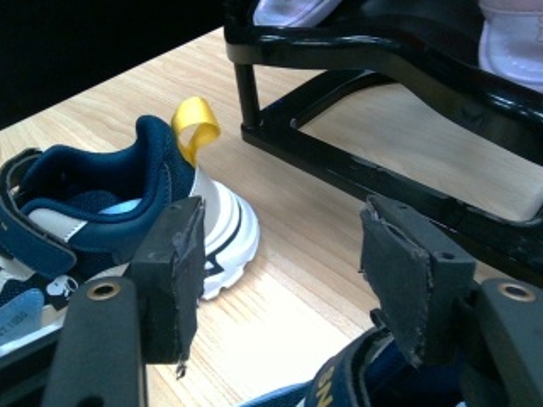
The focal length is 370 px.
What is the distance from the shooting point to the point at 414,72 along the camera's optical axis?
189mm

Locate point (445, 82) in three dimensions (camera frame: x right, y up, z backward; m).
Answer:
(0.080, 0.056, -0.175)

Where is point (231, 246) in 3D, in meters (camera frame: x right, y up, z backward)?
(-0.024, -0.026, -0.218)

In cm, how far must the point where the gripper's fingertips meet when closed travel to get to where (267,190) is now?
18.0

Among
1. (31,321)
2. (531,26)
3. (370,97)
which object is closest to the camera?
(531,26)

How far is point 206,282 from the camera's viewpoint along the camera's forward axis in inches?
8.48

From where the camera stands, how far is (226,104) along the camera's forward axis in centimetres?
39.5

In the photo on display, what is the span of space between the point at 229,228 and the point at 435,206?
5.33 inches

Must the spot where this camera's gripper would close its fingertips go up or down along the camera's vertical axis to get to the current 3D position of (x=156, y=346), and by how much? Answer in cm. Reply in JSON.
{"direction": "down", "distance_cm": 2.3}

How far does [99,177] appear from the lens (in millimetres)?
215

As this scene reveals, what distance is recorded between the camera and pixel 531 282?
21.0 centimetres

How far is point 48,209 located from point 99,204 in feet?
0.151

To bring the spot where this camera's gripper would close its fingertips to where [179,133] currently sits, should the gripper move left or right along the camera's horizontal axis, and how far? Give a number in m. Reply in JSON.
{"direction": "left", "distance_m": 0.049}

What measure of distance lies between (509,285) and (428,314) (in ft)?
0.049

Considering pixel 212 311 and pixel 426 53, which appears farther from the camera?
pixel 212 311

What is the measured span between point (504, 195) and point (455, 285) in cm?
22.7

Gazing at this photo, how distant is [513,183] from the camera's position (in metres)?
0.268

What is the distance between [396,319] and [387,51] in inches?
6.32

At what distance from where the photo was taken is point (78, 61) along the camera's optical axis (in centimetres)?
106.5

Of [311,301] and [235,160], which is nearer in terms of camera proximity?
[311,301]

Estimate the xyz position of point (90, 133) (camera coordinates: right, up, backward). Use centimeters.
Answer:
(-19.6, 7.6, -38.9)

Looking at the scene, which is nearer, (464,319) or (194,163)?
(464,319)

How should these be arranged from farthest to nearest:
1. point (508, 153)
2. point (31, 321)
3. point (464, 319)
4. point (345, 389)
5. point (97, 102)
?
point (97, 102)
point (508, 153)
point (31, 321)
point (345, 389)
point (464, 319)

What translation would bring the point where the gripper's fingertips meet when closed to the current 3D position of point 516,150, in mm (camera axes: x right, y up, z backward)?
(99, 29, -45)

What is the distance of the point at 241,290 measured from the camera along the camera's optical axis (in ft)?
0.752

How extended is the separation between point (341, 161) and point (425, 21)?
113 millimetres

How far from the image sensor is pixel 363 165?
283 mm
